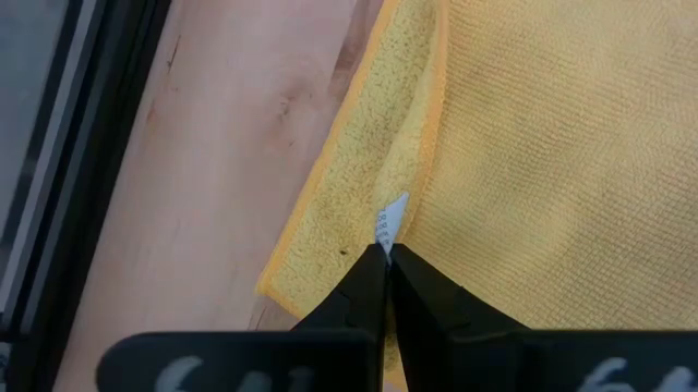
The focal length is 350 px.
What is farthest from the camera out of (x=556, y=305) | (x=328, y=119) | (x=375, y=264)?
(x=328, y=119)

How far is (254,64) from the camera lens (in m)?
0.154

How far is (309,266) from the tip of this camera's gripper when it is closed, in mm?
37

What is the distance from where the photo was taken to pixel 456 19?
124 millimetres

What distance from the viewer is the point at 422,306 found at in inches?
2.72

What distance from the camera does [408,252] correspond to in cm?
9.8

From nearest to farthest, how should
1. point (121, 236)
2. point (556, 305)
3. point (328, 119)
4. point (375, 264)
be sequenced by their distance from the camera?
point (375, 264)
point (556, 305)
point (328, 119)
point (121, 236)

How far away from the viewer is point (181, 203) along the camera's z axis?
0.162 metres

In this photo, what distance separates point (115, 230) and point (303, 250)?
0.339 feet

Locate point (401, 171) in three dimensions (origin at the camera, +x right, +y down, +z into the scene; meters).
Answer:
(0.017, -0.010, 0.119)

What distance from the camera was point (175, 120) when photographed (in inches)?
6.46

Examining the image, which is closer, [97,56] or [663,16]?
[663,16]

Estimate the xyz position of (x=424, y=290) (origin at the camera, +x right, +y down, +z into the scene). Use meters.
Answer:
(0.015, 0.019, 0.074)

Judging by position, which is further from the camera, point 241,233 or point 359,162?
point 241,233

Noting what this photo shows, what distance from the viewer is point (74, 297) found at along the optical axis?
0.172 metres

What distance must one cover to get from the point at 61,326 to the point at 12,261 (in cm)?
3.8

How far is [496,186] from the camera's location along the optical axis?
4.72 inches

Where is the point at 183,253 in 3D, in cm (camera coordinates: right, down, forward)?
(-7.7, 2.4, 16.0)

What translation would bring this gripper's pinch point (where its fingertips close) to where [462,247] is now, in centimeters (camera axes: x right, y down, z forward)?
(2.8, -0.3, 1.1)

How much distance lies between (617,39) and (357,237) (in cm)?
10.7

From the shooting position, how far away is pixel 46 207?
6.31 inches

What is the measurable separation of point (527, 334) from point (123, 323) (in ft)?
0.619

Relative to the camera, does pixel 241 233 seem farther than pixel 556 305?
Yes

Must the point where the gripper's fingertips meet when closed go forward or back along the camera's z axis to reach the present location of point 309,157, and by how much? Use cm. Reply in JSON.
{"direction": "forward", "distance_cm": 3.7}

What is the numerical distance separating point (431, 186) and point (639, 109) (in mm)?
68

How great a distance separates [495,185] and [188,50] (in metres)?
0.148

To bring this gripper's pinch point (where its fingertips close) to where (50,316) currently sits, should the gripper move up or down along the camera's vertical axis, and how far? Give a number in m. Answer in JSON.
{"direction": "down", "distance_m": 0.036}
